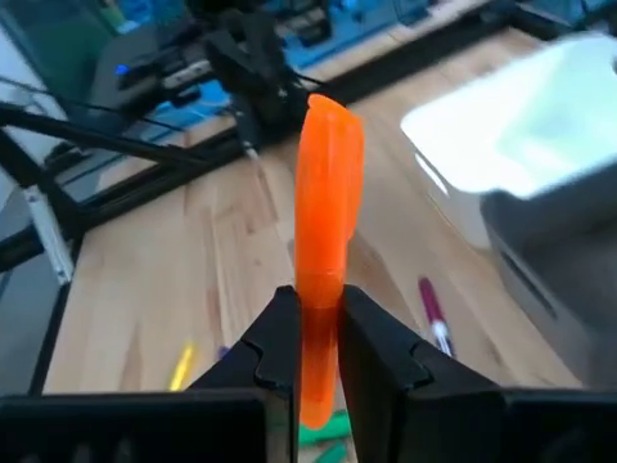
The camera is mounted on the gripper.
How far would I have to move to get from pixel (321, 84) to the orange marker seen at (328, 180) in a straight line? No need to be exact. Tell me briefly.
About 25 inches apart.
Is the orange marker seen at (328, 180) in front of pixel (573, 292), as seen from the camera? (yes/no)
yes
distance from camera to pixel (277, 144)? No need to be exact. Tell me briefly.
Looks like 25 inches.
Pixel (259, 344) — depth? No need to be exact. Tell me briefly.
The camera is 3 inches from pixel (259, 344).
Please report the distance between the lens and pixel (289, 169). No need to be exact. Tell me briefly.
Close to 23 inches.
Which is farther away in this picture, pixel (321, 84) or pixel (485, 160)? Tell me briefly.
Pixel (321, 84) is deeper.
